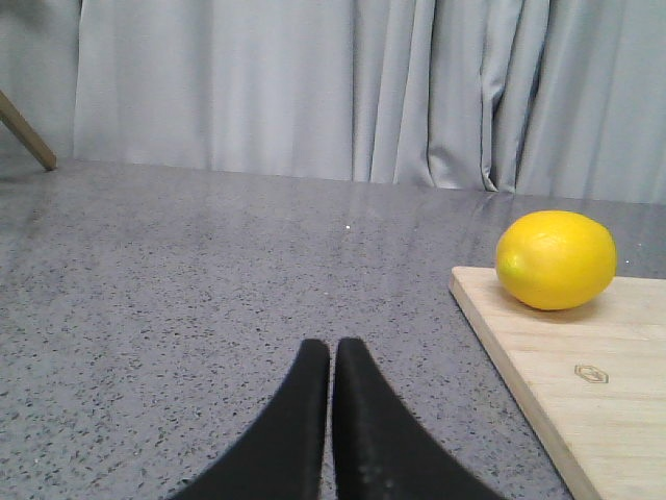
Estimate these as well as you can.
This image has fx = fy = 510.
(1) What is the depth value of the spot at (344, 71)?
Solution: 0.67 metres
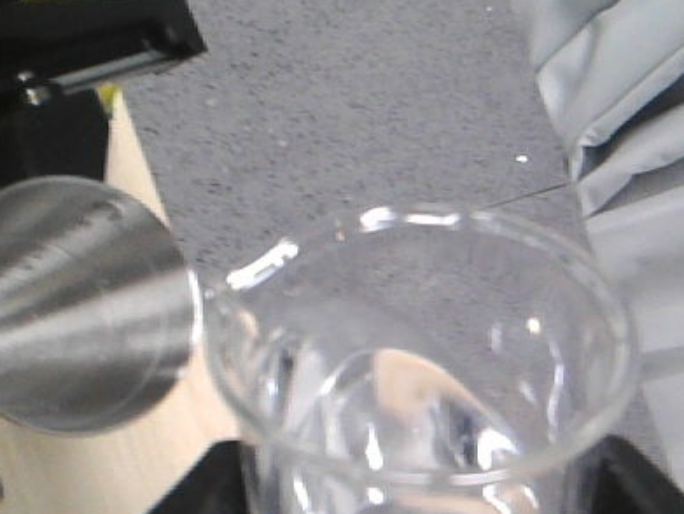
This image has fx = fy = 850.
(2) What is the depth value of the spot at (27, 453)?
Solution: 0.30 metres
